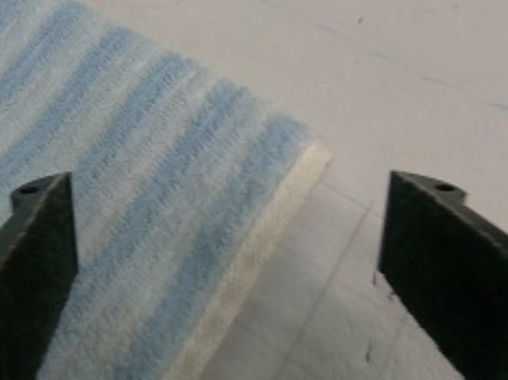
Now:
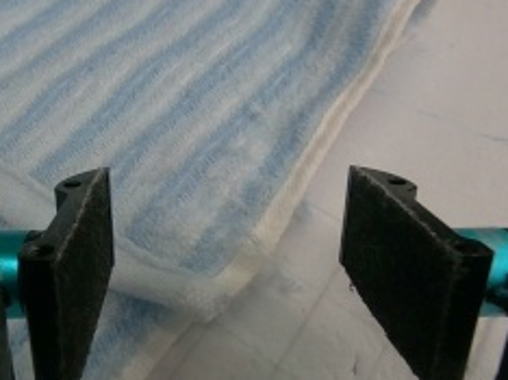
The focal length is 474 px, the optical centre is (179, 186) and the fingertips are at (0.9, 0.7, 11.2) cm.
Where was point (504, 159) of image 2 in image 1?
out of view
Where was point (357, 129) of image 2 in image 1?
[362, 96]
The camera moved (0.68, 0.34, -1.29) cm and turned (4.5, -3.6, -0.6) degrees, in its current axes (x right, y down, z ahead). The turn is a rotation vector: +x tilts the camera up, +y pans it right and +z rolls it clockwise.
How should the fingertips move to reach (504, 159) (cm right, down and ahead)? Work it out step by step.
Match in image 1: out of view, so can't triangulate
Estimated depth ≈ 15.4 cm
Right of the camera = (x - centre x) · depth / focal length = (504 - 179) · 15.4 / 474 = 10.6 cm
Down from the camera = (y - centre y) · depth / focal length = (159 - 186) · 15.4 / 474 = -0.9 cm
From the fingertips = (right, down, depth) - fingertips = (10.6, -0.9, 15.4) - (0.9, 0.7, 11.2) = (9.7, -1.6, 4.2) cm
Would the fingertips close on that exact spot? no
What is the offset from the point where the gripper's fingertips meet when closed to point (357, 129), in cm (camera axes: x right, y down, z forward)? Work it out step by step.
Match in image 1: (362, 96)
Lens distortion: small
Without the rotation = (362, 96) rotated by (-4.5, 3.6, 0.6) degrees = (395, 134)
Parallax in x = 395 - 357 = 38 px
Pixels from centre = 395 - 179 = 216 px
Depth = (focal length · move right - pixels from centre · move ahead) / parallax = (474 · 0.68 - 216 · (-1.29)) / 38 = (322.32 - (-278.64)) / 38 = 600.96 / 38 = 15.8 cm
Right of the camera = (x - centre x) · depth / focal length = (357 - 179) · 15.8 / 474 = 5.9 cm
Down from the camera = (y - centre y) · depth / focal length = (129 - 186) · 15.8 / 474 = -1.9 cm
From the fingertips = (right, down, depth) - fingertips = (5.9, -1.9, 15.8) - (0.9, 0.7, 11.2) = (5.0, -2.6, 4.6) cm
Would the fingertips close on that exact spot? no
